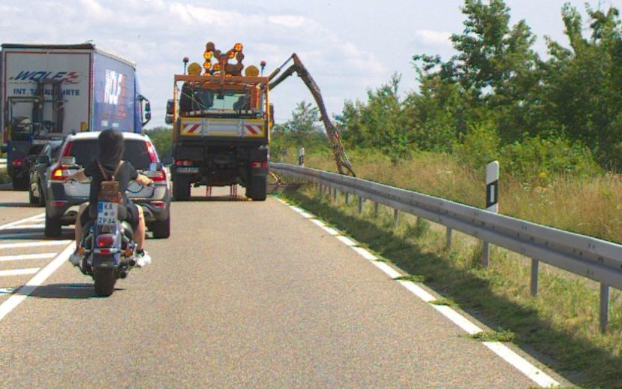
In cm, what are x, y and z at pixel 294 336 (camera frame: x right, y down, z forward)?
(-12, 105, 1925)

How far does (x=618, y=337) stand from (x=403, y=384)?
10.2 ft

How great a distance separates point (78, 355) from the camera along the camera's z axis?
17.3 m

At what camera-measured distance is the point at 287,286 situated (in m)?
25.7

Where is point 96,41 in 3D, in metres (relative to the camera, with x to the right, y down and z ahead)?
(-5.91, -4.18, 70.57)

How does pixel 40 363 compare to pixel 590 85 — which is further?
pixel 590 85

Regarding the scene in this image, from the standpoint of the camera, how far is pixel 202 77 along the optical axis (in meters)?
62.7

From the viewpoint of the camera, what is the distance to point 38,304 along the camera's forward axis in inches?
878

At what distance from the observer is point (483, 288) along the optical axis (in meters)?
24.4

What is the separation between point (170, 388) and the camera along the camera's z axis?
1526 centimetres

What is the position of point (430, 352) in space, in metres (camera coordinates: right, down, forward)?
(0.83, 1.09, 17.92)

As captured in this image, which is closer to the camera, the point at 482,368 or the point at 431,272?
the point at 482,368

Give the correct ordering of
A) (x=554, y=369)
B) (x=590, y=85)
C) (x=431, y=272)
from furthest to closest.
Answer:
(x=590, y=85), (x=431, y=272), (x=554, y=369)

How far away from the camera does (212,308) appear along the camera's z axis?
2219 cm

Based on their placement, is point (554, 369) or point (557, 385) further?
point (554, 369)

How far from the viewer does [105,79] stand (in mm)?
70599

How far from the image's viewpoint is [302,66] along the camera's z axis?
66750mm

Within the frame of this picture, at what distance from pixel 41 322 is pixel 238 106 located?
133 ft

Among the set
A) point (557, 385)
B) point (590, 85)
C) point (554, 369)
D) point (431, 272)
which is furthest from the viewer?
point (590, 85)

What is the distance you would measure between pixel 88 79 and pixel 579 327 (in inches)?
2042

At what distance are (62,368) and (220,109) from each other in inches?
1740

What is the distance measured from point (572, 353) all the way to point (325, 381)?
268 centimetres

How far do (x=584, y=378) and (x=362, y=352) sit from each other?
2220mm
